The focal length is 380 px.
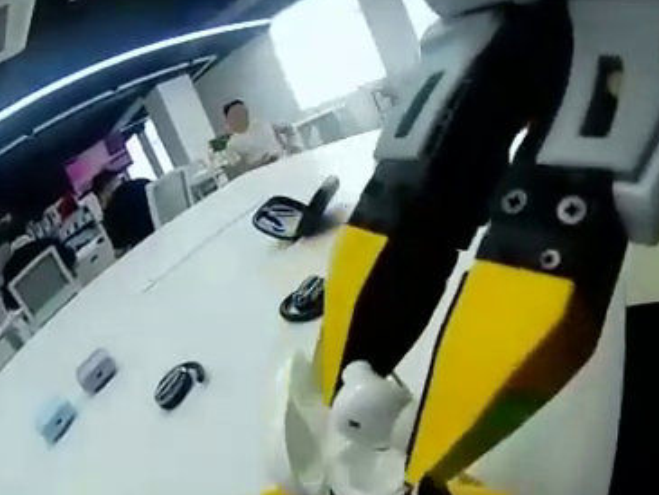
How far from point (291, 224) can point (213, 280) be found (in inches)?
4.19

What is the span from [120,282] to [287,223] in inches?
18.49

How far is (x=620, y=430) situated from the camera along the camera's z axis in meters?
0.09

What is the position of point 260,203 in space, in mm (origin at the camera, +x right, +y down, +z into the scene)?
(-125, -82, 685)

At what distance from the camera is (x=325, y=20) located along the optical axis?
4662 millimetres

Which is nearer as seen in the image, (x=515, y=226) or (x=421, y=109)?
(x=515, y=226)

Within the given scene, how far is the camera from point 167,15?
348.6cm

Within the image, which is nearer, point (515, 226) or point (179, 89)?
point (515, 226)

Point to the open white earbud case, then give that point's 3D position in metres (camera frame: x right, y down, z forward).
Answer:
(331, 452), at (-0.001, 0.048, 0.081)

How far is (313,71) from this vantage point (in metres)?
5.14

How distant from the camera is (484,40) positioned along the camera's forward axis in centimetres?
9.2

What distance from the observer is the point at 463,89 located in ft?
0.30

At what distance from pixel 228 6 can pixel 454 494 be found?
5.34 metres

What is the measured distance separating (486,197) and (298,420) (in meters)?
0.07

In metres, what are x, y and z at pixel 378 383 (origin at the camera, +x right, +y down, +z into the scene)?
(0.011, 0.031, 0.083)

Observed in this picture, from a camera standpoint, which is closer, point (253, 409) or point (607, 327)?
point (607, 327)

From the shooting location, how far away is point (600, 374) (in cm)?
11.7

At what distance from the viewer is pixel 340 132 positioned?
15.459ft
